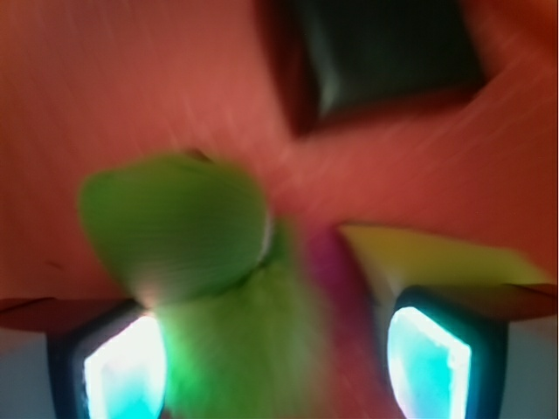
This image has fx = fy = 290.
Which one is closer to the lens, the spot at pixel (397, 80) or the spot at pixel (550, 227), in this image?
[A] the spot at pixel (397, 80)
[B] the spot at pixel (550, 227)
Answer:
A
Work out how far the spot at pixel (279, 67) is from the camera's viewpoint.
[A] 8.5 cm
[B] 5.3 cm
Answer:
A
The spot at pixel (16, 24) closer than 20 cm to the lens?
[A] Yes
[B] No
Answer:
A
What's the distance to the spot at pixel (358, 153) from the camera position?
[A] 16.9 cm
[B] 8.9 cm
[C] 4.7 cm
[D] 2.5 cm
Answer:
B
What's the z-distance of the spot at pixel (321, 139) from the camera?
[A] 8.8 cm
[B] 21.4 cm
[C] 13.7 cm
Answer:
A
